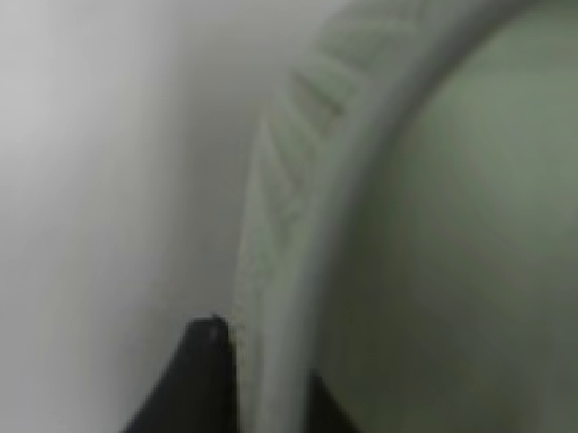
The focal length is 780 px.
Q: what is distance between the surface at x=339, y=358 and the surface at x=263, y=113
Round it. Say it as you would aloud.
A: six centimetres
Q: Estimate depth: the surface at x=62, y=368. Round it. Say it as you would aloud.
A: twenty centimetres
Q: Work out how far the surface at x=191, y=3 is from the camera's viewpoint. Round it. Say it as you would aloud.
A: eighteen centimetres
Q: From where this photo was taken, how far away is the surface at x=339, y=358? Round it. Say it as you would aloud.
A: eighteen centimetres
